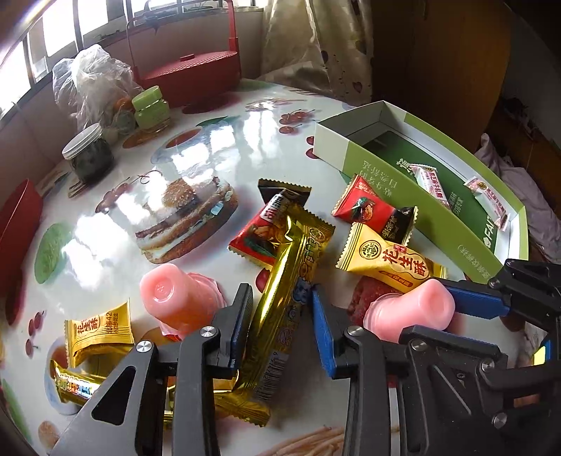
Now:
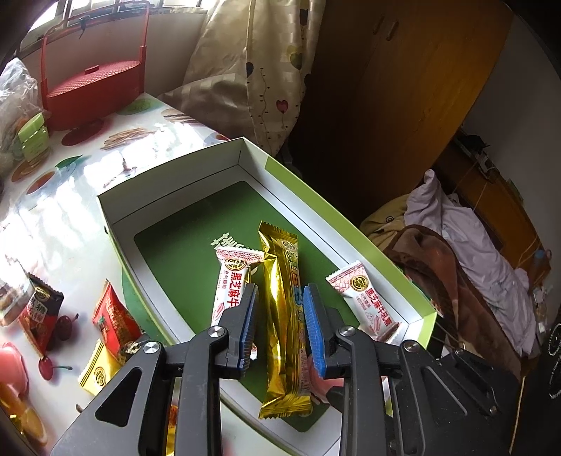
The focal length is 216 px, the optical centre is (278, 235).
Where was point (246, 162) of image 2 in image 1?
[387, 119]
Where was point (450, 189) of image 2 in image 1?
[503, 152]
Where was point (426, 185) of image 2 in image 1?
[484, 148]
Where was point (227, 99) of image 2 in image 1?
[311, 83]
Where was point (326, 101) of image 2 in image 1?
[386, 80]
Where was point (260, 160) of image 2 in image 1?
[399, 116]
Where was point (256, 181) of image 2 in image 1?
[397, 131]
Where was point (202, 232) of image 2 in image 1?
[387, 157]
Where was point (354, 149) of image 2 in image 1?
hidden
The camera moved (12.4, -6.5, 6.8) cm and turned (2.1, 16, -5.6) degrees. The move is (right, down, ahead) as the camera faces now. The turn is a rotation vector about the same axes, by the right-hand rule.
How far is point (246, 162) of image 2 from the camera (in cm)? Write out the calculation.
Match in image 1: (387, 119)
Lens distortion: too large to triangulate
Estimated depth: about 20.7 cm
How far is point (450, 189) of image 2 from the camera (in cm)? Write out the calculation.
Match in image 1: (503, 152)
Lens distortion: too large to triangulate
Estimated depth: about 83.7 cm
